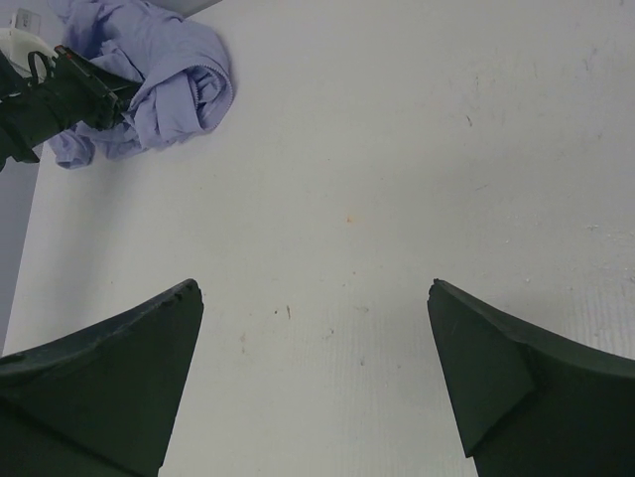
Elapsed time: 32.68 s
<question>Is pixel (150, 217) or pixel (492, 223) the nearer one?</question>
<answer>That's pixel (492, 223).</answer>
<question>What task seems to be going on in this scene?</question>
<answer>Handling or folding a cloth</answer>
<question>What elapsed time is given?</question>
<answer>The elapsed time is 32.68 s.</answer>
<question>More than 17 cm between the camera and pixel (444, 231)?</question>
<answer>Yes.</answer>
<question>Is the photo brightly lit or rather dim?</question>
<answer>The lighting is rather dim and muted.</answer>
<question>More than 20 cm between the camera and pixel (355, 131)?</question>
<answer>Yes.</answer>
<question>From this vantage point, how far off is the spot at (169, 79)?</question>
<answer>51.6 cm from the camera.</answer>
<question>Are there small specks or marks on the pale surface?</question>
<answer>Yes, there are several.</answer>
